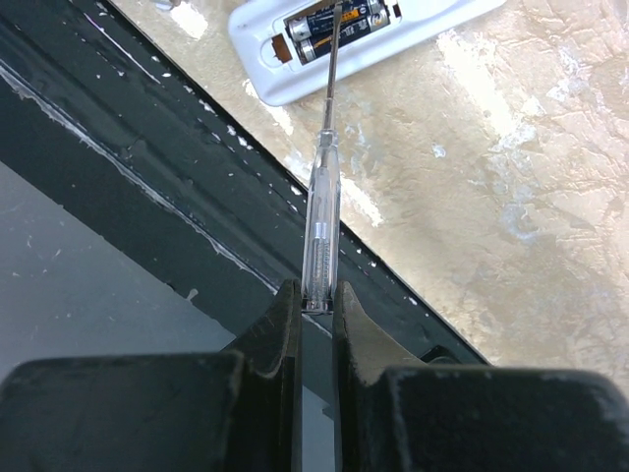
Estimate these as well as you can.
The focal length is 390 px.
Q: How much farther from the camera is the spot at (x=39, y=292) than the spot at (x=260, y=40)? (in cm)
A: Roughly 8.1 cm
Q: How much farther from the camera is the spot at (x=462, y=319) than the spot at (x=344, y=208)? (in cm)
A: Roughly 4.0 cm
Q: How much farther from the camera is the spot at (x=433, y=199) than the spot at (x=449, y=34)? (in cm)
A: Roughly 4.2 cm
Q: What's the range from the camera to the spot at (x=282, y=50)? (in cm)
A: Roughly 18.1 cm
Q: Find the distance between the spot at (x=260, y=40) and the spot at (x=433, y=199). (in cm)
A: Roughly 13.2 cm
